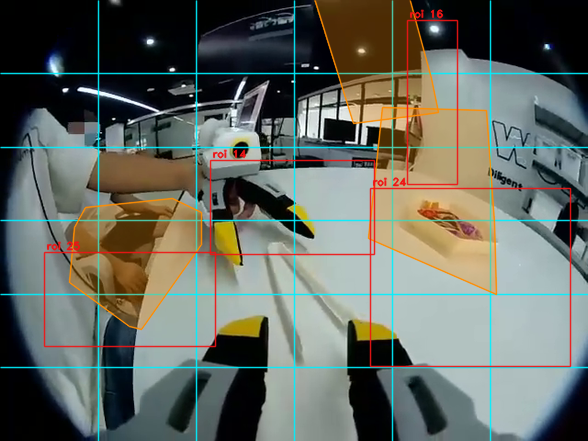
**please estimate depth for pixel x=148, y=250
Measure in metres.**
0.70

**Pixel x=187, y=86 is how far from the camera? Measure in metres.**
3.02

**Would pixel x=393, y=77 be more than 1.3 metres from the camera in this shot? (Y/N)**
Y.

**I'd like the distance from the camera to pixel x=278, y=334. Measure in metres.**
0.13

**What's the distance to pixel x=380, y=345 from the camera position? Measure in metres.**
0.08

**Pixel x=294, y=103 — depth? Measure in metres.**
2.29

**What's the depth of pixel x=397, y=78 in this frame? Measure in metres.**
2.49

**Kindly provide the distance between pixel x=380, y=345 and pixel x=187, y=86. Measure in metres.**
5.43

